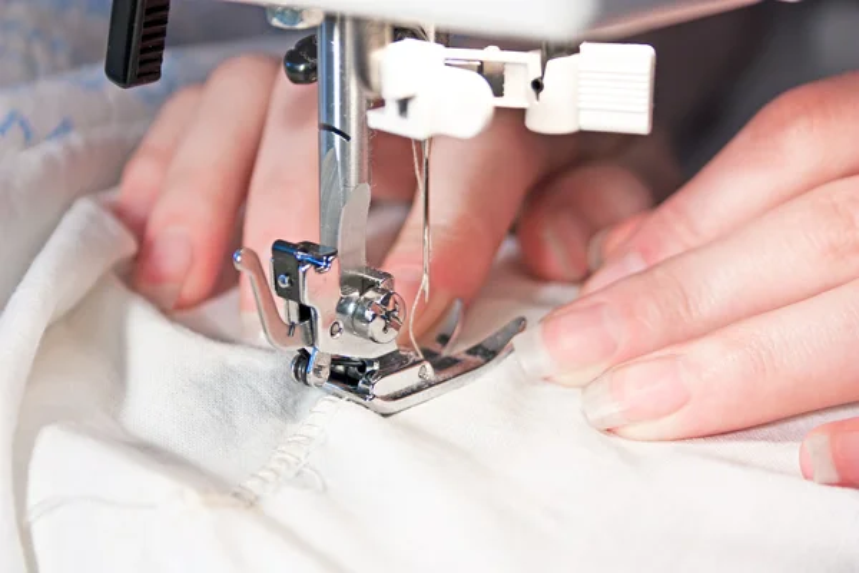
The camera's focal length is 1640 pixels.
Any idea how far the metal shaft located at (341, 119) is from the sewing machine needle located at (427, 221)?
2.3 cm
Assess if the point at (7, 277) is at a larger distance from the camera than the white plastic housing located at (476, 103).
Yes
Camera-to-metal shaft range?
22.6 cm
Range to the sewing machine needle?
24.0 cm
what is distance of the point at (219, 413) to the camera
24.3 cm
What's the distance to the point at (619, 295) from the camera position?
26.1 cm
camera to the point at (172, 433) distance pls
24.0 cm
